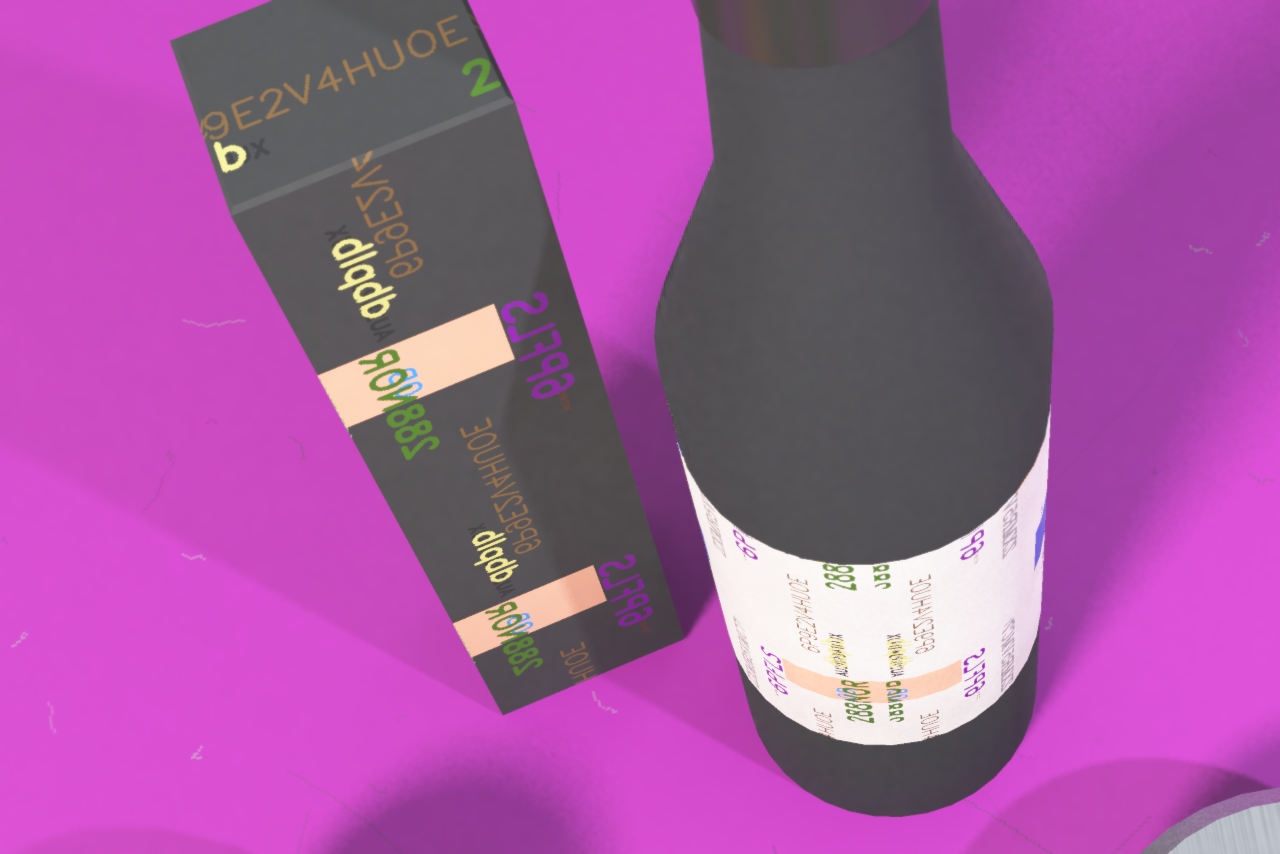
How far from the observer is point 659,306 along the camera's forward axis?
0.309m

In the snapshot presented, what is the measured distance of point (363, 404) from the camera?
32.3 centimetres

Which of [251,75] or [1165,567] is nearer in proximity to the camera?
[251,75]

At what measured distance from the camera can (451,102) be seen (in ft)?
0.920

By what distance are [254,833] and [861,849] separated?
127 millimetres

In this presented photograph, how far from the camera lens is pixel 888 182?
25.4 cm

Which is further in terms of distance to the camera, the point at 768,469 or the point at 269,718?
the point at 269,718

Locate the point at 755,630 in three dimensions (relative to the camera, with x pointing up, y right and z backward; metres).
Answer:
(-0.035, 0.020, -0.352)

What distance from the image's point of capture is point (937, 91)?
9.87 inches

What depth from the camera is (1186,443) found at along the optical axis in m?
0.441

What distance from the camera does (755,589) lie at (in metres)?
0.334

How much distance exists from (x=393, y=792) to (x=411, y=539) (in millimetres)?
88

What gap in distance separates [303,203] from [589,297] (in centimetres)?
20.6

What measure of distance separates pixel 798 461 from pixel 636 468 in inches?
6.73

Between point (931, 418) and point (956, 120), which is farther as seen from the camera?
point (956, 120)

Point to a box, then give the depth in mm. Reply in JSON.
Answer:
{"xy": [438, 319], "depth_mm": 313}

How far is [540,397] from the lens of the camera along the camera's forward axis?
0.340m

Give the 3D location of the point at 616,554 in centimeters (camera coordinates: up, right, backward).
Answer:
(-2.5, -0.5, -39.3)
